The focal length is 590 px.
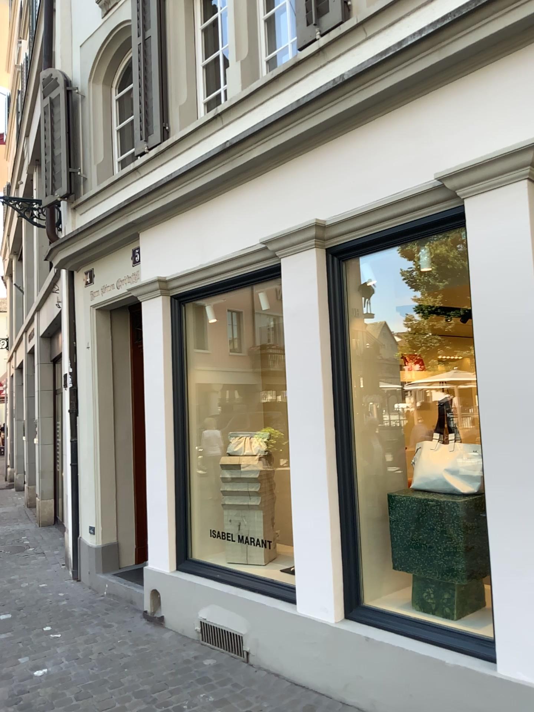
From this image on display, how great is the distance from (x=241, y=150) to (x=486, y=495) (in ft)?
8.30

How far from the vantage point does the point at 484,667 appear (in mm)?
2689

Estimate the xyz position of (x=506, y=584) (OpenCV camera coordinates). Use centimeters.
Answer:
(105, 102, 261)

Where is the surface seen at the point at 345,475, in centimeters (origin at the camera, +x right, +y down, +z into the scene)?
(46, 73, 355)

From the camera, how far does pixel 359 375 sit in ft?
12.2

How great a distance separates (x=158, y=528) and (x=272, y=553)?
1011 mm

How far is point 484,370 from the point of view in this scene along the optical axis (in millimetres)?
2754

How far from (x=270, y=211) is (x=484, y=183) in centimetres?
150

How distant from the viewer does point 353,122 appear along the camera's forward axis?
3.35 m

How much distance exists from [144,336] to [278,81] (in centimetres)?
225

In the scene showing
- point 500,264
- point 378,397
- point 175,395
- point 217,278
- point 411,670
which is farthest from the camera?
point 175,395

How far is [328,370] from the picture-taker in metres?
3.54

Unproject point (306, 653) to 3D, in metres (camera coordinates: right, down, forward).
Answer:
(0.22, 1.75, 3.47)

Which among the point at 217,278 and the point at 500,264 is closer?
the point at 500,264

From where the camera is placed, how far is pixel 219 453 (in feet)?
15.8

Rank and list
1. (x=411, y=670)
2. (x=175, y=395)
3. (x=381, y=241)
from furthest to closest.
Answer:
(x=175, y=395)
(x=381, y=241)
(x=411, y=670)

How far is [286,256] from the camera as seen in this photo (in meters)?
3.74

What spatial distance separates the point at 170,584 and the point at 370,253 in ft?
9.53

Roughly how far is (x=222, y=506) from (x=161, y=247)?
2143 mm

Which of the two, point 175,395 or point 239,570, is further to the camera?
point 175,395

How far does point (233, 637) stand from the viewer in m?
3.97

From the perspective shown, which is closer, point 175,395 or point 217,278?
point 217,278

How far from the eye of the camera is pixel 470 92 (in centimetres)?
283
